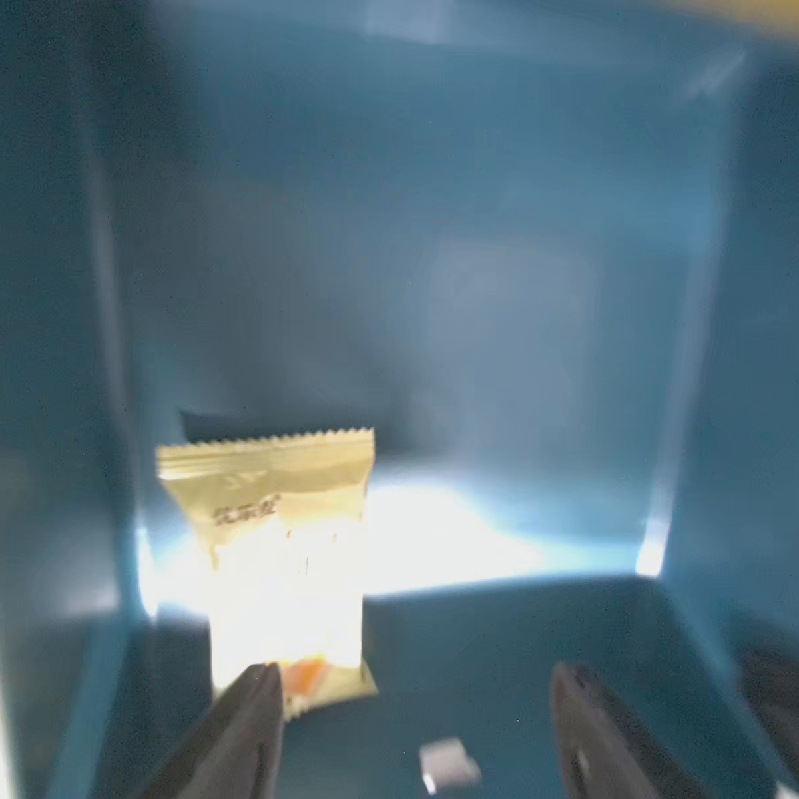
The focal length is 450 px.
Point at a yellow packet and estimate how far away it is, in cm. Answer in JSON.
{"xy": [267, 495], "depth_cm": 13.2}
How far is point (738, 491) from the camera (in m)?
0.153
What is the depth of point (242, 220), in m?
0.127
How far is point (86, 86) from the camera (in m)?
0.112
